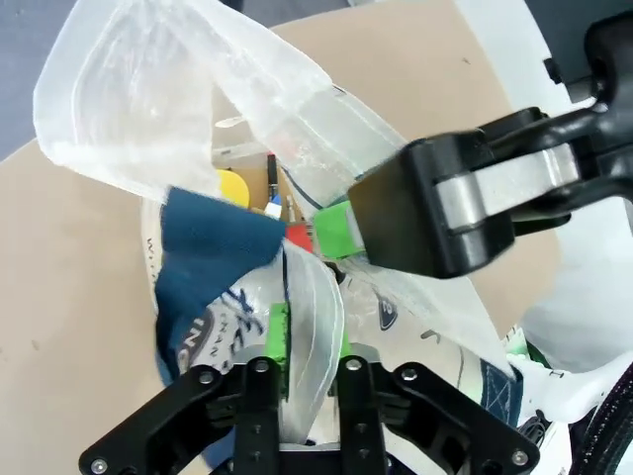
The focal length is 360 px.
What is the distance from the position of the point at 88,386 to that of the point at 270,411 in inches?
13.32

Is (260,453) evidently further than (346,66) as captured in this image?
No

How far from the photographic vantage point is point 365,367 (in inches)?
4.35

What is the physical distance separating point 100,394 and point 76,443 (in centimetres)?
7.5

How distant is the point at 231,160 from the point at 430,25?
1.557 feet

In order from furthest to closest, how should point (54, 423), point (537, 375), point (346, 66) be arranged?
point (537, 375) > point (346, 66) > point (54, 423)

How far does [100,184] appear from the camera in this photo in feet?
1.096

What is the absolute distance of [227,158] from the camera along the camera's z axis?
386 mm

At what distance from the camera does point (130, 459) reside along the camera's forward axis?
0.066m

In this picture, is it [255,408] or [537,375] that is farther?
[537,375]

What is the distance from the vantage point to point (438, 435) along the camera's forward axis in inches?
3.51

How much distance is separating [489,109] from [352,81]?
1.048ft

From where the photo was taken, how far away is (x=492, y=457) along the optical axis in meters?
0.067

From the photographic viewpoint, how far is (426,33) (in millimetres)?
547

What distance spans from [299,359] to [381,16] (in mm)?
579

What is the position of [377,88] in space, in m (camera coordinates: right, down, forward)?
(0.101, -0.230, 0.488)

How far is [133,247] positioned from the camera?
34.7cm

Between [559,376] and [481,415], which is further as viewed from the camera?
[559,376]

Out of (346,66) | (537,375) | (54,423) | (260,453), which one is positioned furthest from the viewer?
(537,375)

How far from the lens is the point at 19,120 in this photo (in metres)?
0.866

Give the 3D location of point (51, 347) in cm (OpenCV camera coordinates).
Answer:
(-27.2, 10.9, 30.1)

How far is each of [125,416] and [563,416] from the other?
2.578 feet

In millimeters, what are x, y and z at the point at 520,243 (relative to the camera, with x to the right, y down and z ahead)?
(413, -2, 616)
